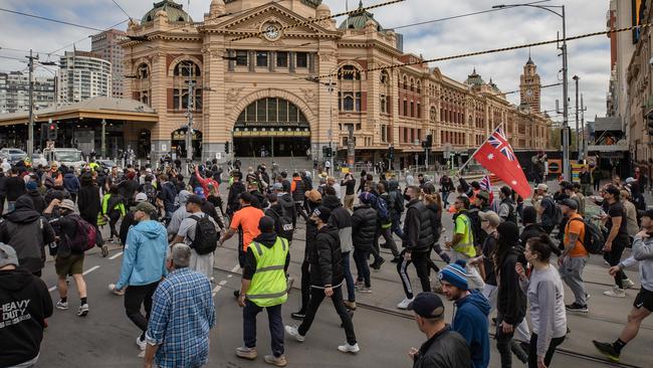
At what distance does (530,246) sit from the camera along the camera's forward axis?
4.97 meters

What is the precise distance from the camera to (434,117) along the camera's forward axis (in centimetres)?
7238

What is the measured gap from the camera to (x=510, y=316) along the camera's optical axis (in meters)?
5.25

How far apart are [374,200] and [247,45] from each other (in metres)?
44.0

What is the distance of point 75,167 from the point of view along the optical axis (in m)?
29.3

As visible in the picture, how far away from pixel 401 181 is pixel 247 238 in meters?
34.4

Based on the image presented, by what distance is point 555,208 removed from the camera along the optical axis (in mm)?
10609

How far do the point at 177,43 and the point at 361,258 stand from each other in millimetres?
48296

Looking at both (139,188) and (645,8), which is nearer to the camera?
(139,188)

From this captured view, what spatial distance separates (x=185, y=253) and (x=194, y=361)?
3.29ft

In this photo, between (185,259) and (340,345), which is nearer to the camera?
(185,259)

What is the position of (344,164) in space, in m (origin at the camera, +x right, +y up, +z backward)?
(1.70, 1.90, -45.81)

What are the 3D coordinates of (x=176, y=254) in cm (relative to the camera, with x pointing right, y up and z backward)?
(-139, -66, -438)

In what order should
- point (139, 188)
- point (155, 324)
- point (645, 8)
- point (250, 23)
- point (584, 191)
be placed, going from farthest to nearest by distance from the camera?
point (250, 23) → point (645, 8) → point (584, 191) → point (139, 188) → point (155, 324)

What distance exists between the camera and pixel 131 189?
13.3 m

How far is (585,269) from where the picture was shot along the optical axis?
10773mm

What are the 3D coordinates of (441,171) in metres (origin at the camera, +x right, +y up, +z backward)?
(11.00, 1.20, -45.22)

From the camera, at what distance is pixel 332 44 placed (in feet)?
170

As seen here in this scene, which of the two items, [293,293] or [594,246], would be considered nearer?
[594,246]

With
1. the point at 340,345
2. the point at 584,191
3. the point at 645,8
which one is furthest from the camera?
the point at 645,8

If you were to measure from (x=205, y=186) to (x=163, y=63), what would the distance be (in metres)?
41.2

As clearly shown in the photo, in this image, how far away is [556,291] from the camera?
4.92 meters

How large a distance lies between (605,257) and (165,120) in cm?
4900
